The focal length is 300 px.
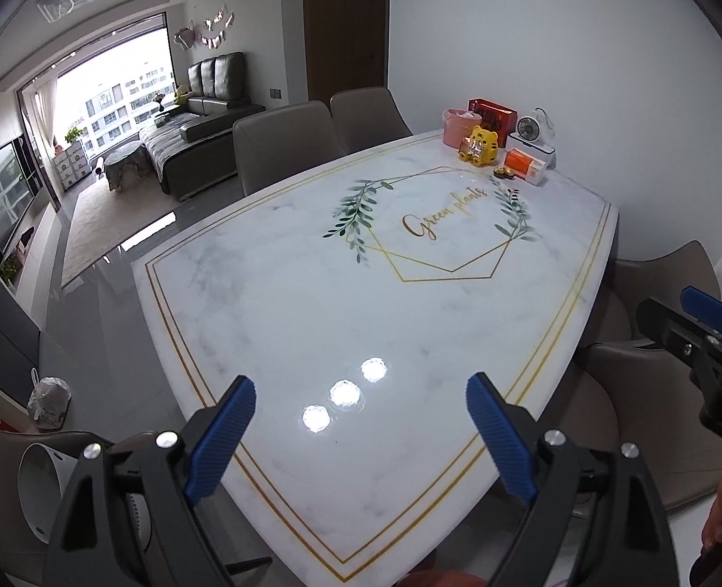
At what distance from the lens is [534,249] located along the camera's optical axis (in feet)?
1.923

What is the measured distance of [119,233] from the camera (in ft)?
6.258

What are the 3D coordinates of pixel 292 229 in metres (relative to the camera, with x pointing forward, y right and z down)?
(0.614, -0.146, -0.136)

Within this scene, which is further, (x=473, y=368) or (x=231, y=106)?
(x=231, y=106)

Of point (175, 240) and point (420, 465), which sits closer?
point (420, 465)

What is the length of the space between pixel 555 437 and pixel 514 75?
129.1 centimetres

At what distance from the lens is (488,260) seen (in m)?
0.555

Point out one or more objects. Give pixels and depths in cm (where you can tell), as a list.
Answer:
- tied plastic bag (50, 403)
- pink tub (457, 126): 88.2 cm
- red box (493, 115): 92.8 cm
- sofa (199, 131): 195.6 cm
- orange-and-white packet (527, 166): 77.5 cm
- small white fan (532, 131): 87.2 cm

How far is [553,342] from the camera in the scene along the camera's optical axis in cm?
42.9

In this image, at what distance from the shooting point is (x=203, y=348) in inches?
16.65

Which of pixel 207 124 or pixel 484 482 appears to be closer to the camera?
pixel 484 482

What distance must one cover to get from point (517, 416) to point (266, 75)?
9.217 feet

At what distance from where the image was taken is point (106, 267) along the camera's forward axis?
1.636 m

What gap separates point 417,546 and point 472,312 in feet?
1.200

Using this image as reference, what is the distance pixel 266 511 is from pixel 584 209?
109.7 cm

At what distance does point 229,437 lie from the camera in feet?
0.292

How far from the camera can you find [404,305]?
0.483 meters

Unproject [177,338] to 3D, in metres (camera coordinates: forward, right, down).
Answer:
(0.433, -0.313, 0.074)
